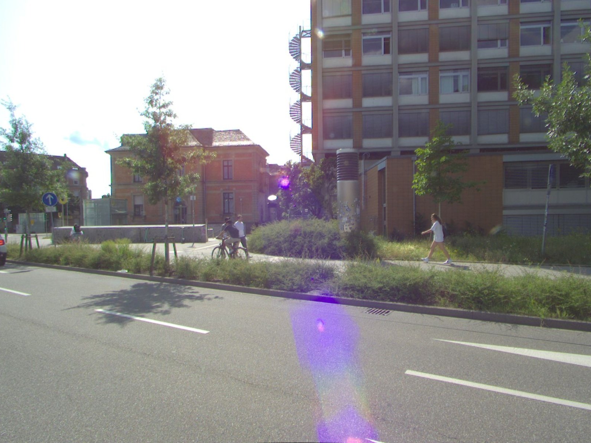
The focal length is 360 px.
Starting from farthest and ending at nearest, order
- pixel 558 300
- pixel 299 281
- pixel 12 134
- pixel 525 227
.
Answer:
1. pixel 525 227
2. pixel 12 134
3. pixel 299 281
4. pixel 558 300

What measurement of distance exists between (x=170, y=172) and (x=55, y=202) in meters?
8.09

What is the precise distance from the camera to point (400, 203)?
21.2m

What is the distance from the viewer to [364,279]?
7906 millimetres

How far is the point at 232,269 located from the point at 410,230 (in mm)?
14140

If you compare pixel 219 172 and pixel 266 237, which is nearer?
pixel 266 237

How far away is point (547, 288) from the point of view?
6.22 meters

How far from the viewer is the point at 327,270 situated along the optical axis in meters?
9.41

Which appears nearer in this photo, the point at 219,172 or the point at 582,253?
the point at 582,253

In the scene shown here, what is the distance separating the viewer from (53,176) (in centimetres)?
1881

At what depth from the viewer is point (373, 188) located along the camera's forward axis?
25584 millimetres

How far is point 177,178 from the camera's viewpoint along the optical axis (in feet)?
38.4

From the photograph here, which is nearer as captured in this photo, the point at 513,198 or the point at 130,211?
the point at 513,198

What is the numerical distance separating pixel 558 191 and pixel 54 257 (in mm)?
25307

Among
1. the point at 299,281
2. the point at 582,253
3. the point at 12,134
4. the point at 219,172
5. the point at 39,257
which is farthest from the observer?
the point at 219,172

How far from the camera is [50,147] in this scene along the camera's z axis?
19.0 m

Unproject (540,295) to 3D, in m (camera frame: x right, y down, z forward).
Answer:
(4.20, 1.22, 6.16)

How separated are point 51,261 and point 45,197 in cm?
281

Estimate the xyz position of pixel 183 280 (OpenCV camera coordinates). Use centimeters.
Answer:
(-315, 160, 1023)

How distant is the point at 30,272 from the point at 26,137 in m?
9.13

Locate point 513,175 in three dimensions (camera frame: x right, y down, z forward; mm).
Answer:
(12224, -2482, 20313)

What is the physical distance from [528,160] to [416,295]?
17062 mm

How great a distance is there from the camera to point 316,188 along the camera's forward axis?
30.0 meters
